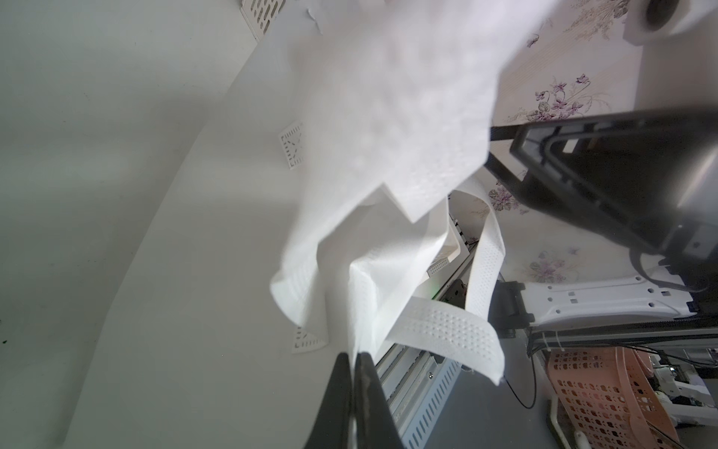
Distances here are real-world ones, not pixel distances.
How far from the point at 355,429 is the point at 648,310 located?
1.588 ft

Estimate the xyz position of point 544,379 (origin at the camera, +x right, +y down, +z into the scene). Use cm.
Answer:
(52.3, 40.7, 69.2)

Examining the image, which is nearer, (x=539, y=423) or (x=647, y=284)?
(x=647, y=284)

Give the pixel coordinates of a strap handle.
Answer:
[447,330]

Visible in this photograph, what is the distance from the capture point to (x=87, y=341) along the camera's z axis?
0.212m

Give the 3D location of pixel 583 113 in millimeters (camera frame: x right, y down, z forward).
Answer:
(523, -231, 574)

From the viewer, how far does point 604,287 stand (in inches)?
14.32

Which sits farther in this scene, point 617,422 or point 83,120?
point 617,422

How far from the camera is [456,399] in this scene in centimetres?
45.7

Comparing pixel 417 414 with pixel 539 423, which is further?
pixel 539 423

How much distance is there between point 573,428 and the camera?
656 mm

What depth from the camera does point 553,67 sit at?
0.583 m

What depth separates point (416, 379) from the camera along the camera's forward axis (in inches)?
16.43

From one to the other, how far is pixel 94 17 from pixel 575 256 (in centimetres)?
100.6

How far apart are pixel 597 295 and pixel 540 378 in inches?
18.33

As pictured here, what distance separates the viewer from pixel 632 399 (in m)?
0.583

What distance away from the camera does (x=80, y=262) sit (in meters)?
0.226

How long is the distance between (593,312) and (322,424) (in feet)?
1.522
